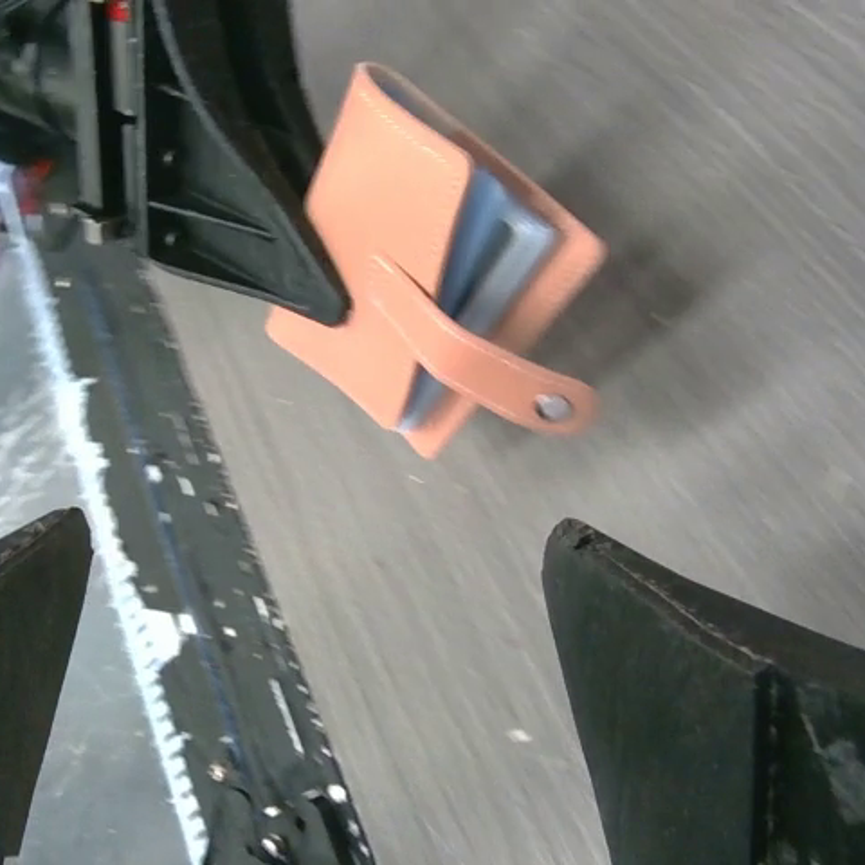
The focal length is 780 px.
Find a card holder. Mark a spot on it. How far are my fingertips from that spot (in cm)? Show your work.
Where the fingertips would meet: at (311, 537), depth ≈ 14.9 cm
Card holder: at (402, 154), depth ≈ 21.3 cm
Ahead = object depth − fingertip depth = 21.3 − 14.9 = 6.4 cm
Right of the fingertips ≈ 2.4 cm
Down from the fingertips ≈ -9.7 cm
Straight-line distance = √(ahead² + right² + down²) = √(6.4² + 2.4² + (-9.7)²) = 11.9 cm
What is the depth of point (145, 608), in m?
0.466
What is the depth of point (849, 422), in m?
0.231
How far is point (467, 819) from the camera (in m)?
0.311
